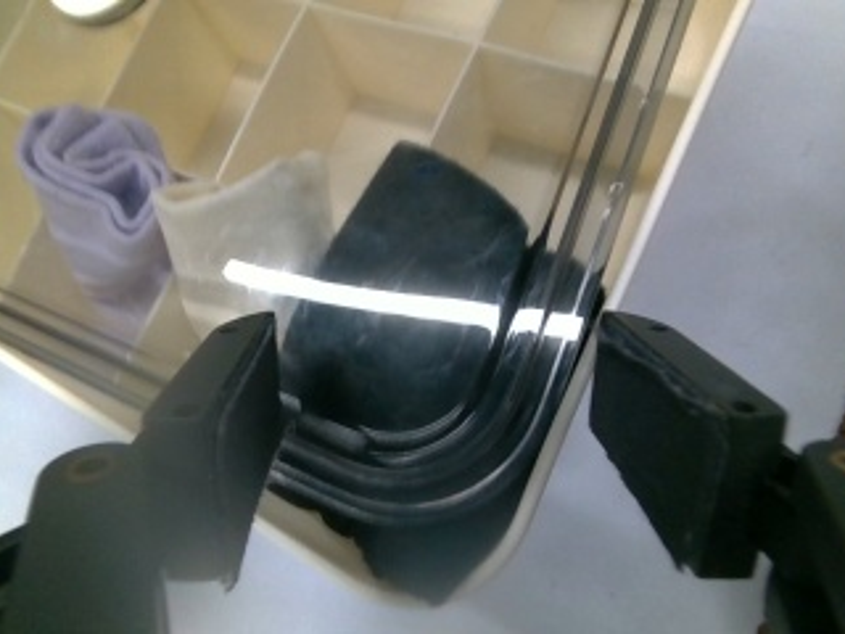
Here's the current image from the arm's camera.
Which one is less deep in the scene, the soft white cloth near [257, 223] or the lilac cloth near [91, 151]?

the soft white cloth

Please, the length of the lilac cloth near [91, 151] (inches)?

roughly 2.2 inches

